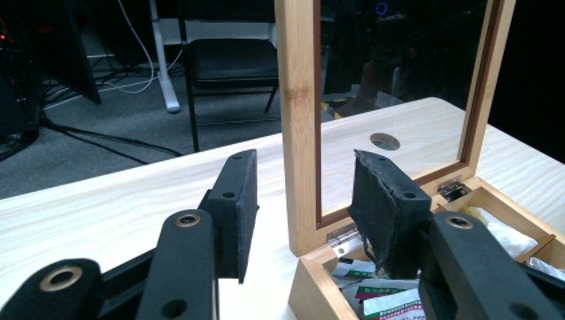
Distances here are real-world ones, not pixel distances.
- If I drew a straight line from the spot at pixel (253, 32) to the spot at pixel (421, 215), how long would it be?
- About 1.621 m, straight-line.
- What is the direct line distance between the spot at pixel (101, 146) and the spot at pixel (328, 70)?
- Roughly 1.464 m.
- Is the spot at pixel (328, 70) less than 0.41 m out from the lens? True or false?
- true
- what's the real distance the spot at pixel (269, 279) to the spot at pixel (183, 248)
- Somewhere around 0.237 m.
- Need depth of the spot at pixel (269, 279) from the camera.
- About 0.277 m.
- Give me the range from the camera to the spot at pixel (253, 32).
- Around 1.530 m.
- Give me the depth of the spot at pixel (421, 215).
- The depth is 0.075 m.
